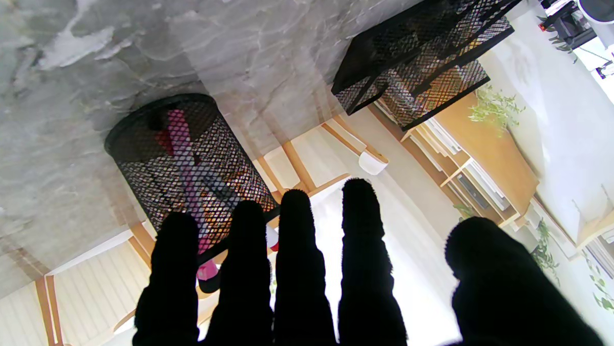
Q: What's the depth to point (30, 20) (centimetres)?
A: 8.9 centimeters
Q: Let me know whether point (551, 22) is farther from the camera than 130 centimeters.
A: no
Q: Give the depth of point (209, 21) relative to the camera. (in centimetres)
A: 13.6 centimeters
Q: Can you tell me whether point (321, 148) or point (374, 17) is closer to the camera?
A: point (374, 17)
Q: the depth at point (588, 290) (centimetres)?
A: 53.4 centimeters
